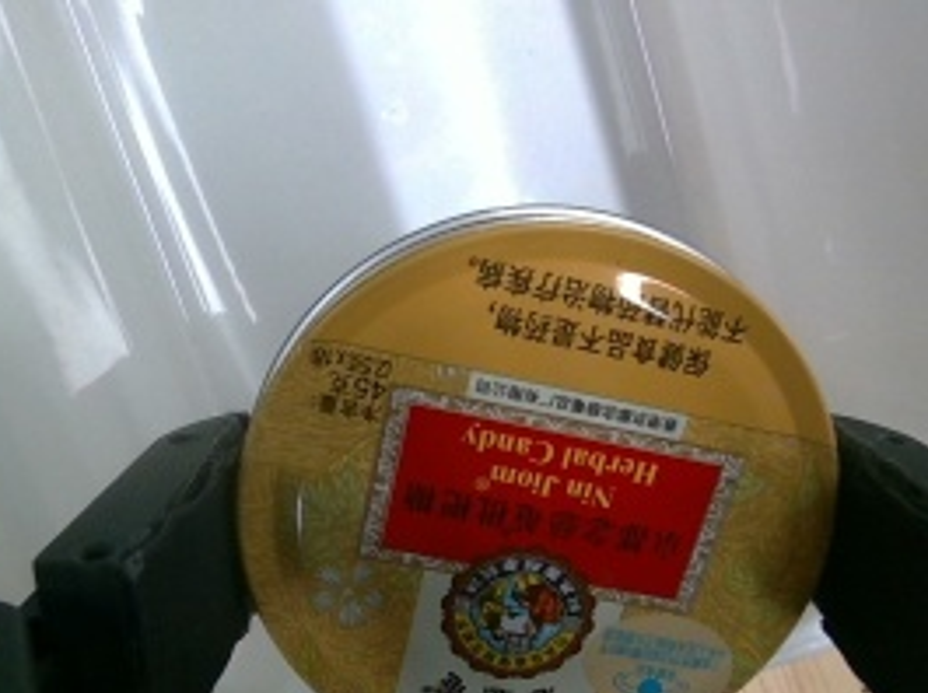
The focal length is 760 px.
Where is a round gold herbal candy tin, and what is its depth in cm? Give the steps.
Position in the image: (541, 474)
Opposite edges: (243, 488), (835, 488)
Span in pixels = 835 - 243 = 592 px
Physical span ~ 5.9 cm
Distance from the camera = focal length * physical span / span in pixels = 760 * 5.9 / 592 = 7.6 cm
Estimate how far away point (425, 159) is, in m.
0.217
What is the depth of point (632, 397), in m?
0.072
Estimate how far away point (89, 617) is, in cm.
6.2
